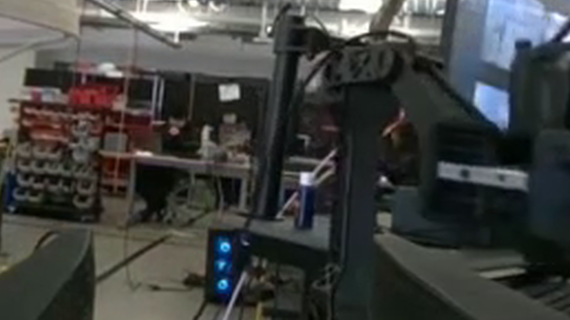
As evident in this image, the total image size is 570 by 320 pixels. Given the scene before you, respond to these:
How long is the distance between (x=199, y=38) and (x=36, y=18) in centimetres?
531.5

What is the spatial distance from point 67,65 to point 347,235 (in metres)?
4.991

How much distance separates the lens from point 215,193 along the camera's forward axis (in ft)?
17.993

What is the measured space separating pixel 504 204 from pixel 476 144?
1.53 inches

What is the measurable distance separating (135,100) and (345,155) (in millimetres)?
4915

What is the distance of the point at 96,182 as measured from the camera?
5.334 metres

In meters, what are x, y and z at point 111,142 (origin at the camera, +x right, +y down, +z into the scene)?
(-1.354, -0.136, 5.409)

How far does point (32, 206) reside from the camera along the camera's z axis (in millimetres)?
5185

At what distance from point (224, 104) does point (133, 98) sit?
710 millimetres

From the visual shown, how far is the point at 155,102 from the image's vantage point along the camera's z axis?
5456mm

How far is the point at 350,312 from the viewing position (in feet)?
2.438

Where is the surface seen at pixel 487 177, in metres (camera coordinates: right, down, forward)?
(0.113, 0.010, 0.437)

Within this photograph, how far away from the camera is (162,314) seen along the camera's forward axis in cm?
365.0

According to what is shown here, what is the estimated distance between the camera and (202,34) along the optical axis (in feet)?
18.245

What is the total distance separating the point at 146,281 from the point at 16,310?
4.281 metres

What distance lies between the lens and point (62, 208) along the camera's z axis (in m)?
5.261

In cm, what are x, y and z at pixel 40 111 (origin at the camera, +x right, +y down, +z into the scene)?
(-185.8, -36.7, 520.7)

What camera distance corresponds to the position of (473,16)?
1.157 metres
